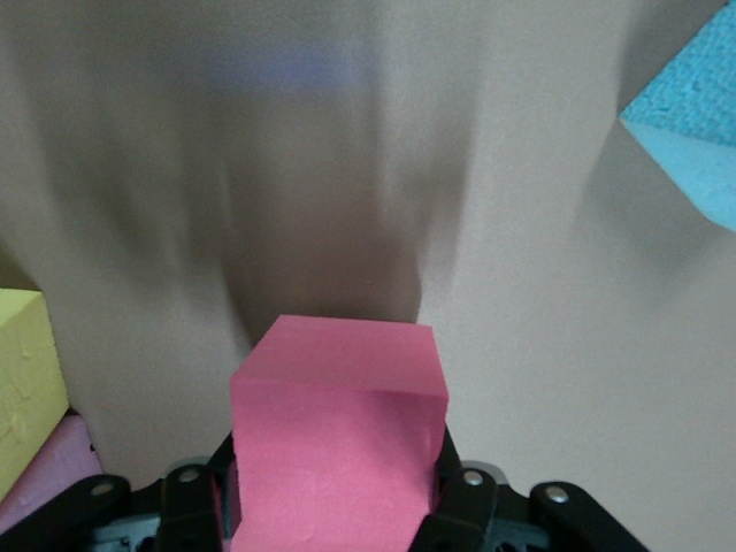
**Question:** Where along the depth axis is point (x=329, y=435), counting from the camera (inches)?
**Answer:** 4.7 inches.

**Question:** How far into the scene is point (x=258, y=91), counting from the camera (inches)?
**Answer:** 5.6 inches.

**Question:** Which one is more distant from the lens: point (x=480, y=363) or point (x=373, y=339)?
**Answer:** Point (x=480, y=363).

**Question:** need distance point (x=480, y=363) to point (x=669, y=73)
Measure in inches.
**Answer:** 5.1 inches.

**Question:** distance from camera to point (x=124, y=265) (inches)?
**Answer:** 6.6 inches.

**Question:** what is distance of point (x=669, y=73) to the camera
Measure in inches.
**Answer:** 5.7 inches.

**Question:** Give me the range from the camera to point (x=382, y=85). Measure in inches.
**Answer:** 5.7 inches.

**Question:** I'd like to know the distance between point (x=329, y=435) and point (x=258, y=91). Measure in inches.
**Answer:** 4.3 inches.

